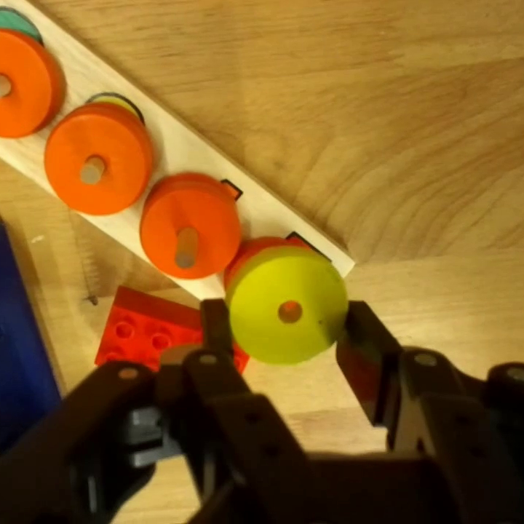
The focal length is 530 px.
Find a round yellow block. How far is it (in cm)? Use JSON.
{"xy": [285, 293], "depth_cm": 15.4}
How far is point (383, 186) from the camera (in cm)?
21.8
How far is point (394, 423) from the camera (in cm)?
12.8
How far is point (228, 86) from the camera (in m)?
0.204
